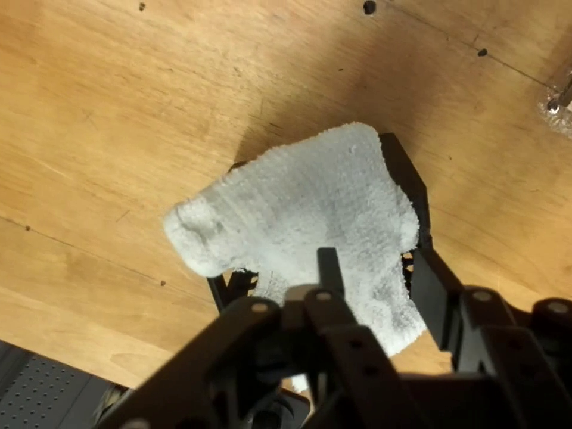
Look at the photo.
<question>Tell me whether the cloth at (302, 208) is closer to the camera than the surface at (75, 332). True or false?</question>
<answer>True.</answer>
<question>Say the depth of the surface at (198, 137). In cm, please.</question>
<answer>I'd say 37 cm.</answer>
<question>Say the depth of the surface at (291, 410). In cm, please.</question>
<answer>Looks like 46 cm.</answer>
